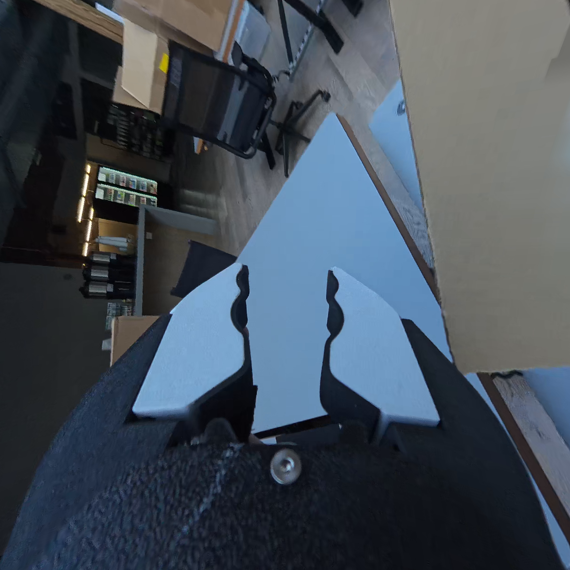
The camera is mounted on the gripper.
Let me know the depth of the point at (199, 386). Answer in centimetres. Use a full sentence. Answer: Along the camera's viewing axis, the point at (199, 386) is 6.6 cm out.
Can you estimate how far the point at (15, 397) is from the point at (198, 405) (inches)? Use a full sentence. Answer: As the crow flies, the point at (198, 405) to the point at (15, 397) is 216.7 in.
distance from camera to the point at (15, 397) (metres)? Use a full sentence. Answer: The camera sees the point at (15, 397) at a depth of 3.674 m.
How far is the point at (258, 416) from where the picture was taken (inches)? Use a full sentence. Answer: The distance between the lens and the point at (258, 416) is 29.1 in.
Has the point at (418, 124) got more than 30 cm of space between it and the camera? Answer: no
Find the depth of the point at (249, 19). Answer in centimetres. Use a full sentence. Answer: Seen from the camera, the point at (249, 19) lies at a depth of 280.9 cm.
